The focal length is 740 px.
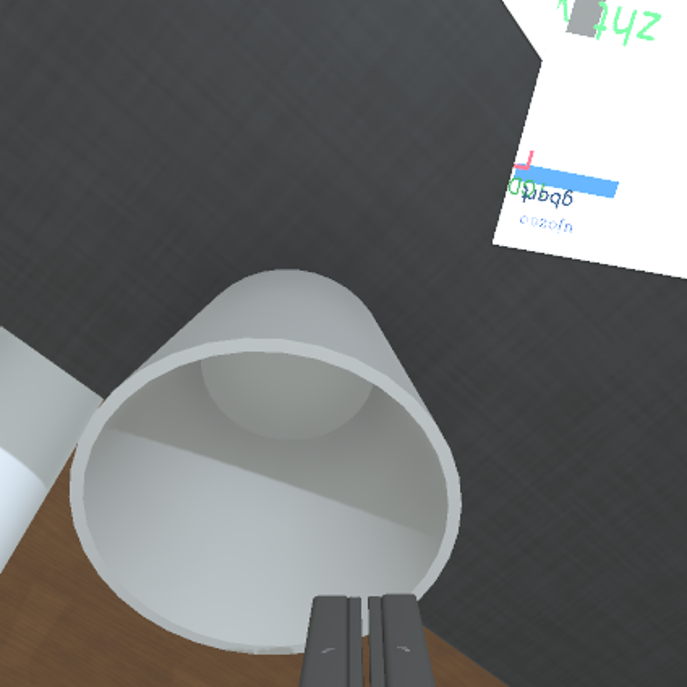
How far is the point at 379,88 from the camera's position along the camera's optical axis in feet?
0.68

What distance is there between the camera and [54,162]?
0.21 m

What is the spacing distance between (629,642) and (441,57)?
236mm

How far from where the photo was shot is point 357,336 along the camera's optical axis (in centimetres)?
17.3

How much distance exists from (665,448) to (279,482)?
13.4cm

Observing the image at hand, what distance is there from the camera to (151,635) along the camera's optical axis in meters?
1.37

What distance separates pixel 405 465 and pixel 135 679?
56.05 inches

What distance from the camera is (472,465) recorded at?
0.26 m

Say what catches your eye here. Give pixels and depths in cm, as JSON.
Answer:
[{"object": "cup", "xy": [264, 470], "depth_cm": 23.6}]

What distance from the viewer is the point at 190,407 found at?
22.8 cm

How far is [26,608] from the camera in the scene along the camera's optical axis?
1339mm

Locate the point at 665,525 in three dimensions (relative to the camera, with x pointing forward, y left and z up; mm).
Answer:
(270, -119, -67)

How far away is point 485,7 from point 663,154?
6.6 centimetres

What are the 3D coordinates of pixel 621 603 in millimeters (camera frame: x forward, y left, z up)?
(286, -109, -102)

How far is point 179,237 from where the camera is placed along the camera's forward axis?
0.23 m
